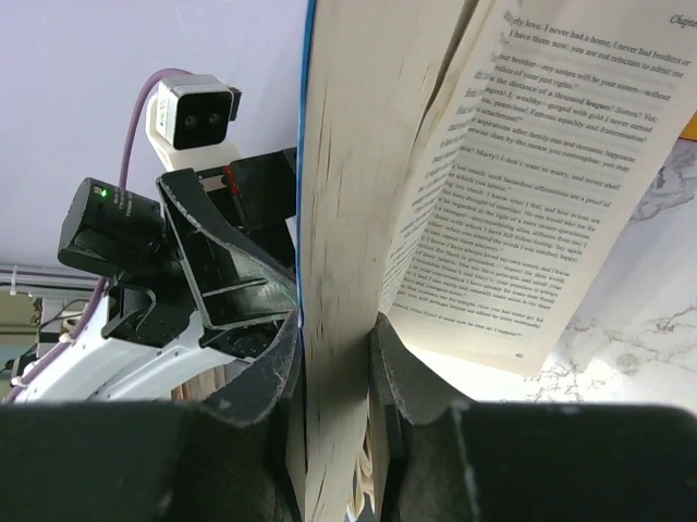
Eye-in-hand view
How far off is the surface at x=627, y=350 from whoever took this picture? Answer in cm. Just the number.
25.4
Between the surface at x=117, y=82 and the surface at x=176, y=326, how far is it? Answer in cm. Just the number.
37.4
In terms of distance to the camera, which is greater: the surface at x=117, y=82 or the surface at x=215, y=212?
surface at x=117, y=82
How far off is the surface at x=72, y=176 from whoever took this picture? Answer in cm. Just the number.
62.2
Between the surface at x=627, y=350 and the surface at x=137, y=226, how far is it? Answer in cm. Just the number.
33.8
